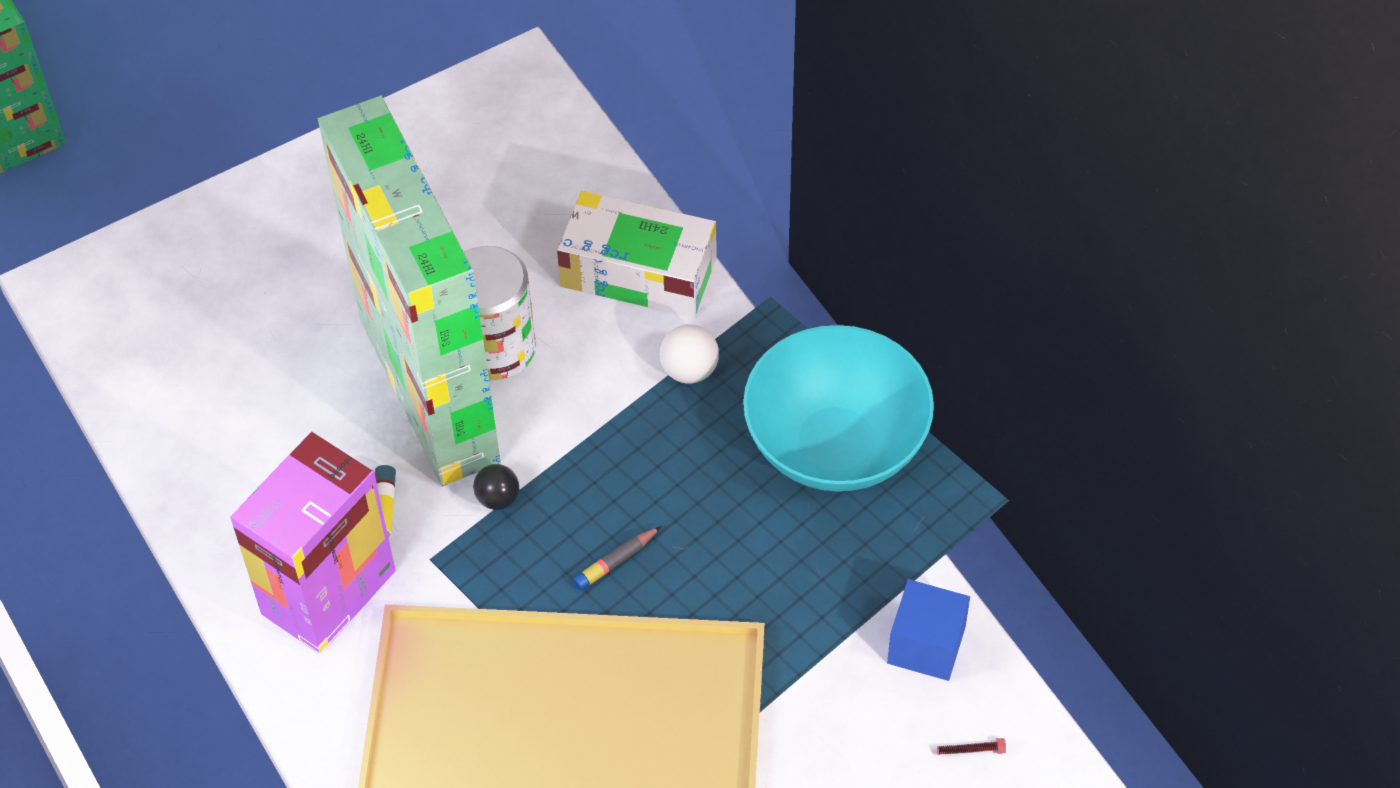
**Find the real distance, not the image one, between the marker @ (613, 559) and the bowl @ (838, 407). Measure in m.**
0.25 metres

**Tell me the distance from the viewpoint to the marker @ (613, 559). Measure in m.**
2.20 metres

**How much distance separates the camera from the bowl @ (838, 407)? Measure in m.**
2.29 metres

**Guess how far the point at (632, 70) is from the lens. Measure in m.**
3.33 metres

**What's the range from the camera to the block @ (928, 629)? Measure in m.**
2.11 metres

**closest to cam between the point at (686, 204) and the box @ (637, 254)?**
The box @ (637, 254)

**I'd like the distance from the camera to the point at (550, 426). Measure in m.**
2.29 metres

